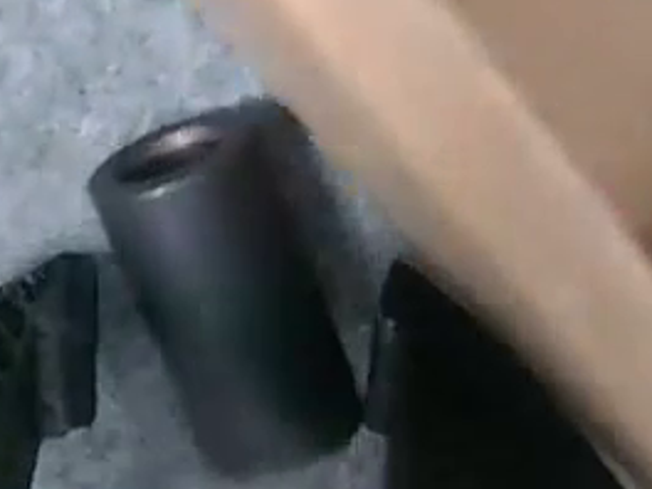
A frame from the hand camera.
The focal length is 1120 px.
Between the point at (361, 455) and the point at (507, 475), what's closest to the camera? the point at (507, 475)
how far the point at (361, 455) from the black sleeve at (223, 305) 3.6 centimetres
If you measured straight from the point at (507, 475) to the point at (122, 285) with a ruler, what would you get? 4.9 centimetres
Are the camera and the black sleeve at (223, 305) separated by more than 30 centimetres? no
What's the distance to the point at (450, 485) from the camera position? 9.1 centimetres
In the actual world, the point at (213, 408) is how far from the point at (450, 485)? 3.3 centimetres
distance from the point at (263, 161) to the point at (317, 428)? 2.8 centimetres
